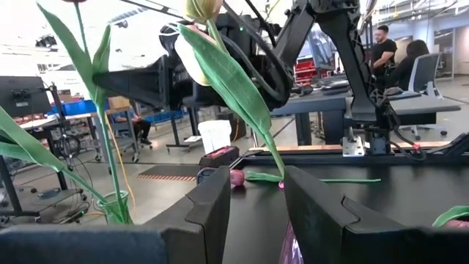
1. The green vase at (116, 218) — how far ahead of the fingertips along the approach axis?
About 13.1 centimetres
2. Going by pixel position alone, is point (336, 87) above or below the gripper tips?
Above
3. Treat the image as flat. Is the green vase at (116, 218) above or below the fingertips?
Below
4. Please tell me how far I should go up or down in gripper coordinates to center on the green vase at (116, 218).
Down 13.4 centimetres
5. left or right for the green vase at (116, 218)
Left
